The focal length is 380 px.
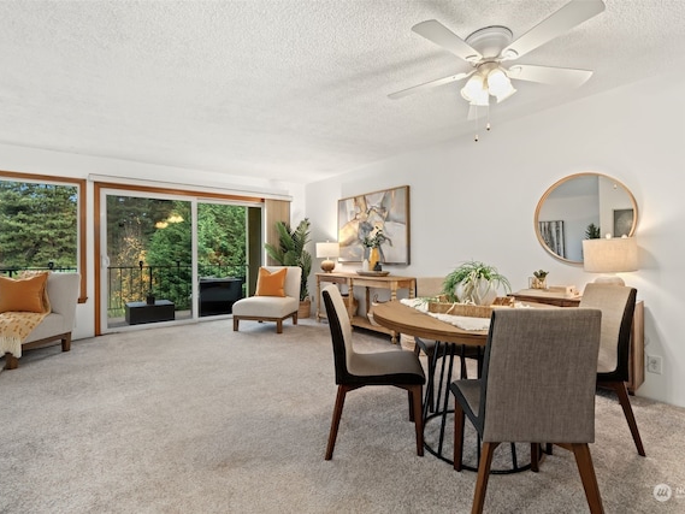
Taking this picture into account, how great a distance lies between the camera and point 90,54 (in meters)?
2.44

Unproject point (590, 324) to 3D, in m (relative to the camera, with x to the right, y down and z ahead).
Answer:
(0.86, 0.23, 1.28)

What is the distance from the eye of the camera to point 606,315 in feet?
6.94

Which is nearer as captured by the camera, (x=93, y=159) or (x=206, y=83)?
(x=206, y=83)

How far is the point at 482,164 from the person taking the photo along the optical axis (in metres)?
3.81

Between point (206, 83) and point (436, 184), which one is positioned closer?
point (206, 83)

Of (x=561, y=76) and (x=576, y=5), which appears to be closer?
(x=576, y=5)

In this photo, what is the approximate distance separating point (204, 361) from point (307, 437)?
1.90m

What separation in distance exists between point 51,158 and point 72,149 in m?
0.30

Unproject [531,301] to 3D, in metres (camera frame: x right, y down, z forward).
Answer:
(1.47, 0.34, 2.88)

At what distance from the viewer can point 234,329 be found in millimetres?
5035

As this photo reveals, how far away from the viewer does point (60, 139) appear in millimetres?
4153

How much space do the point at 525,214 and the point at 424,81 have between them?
1560 millimetres

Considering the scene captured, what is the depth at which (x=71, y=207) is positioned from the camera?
4.80 meters

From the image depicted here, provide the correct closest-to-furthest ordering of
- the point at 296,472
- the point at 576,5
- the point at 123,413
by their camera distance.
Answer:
the point at 576,5 → the point at 296,472 → the point at 123,413

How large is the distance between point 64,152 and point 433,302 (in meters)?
4.85

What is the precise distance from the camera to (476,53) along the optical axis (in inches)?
78.2

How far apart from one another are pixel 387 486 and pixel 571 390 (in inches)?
35.6

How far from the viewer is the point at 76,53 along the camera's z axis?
2429 mm

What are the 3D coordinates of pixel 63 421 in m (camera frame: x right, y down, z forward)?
(-1.73, 1.03, 2.43)

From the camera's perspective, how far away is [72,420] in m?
2.45

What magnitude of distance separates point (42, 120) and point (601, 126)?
4.86 meters

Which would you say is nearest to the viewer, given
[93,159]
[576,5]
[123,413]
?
[576,5]
